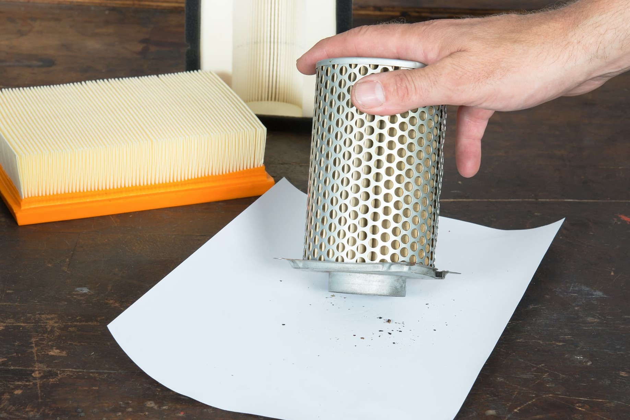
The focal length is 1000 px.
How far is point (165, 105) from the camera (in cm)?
81.0
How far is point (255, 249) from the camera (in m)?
0.747
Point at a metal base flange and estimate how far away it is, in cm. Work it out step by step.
Pixel: (368, 276)
Edges: (280, 258), (443, 277)
Apparent size = sqrt((443 - 280)**2 + (277 - 258)**2) = 164 px
Real size ~ 10.5 cm
Distance = focal length * real size / apparent size = 1000 * 10.5 / 164 = 64.0 cm
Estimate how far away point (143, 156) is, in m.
0.760
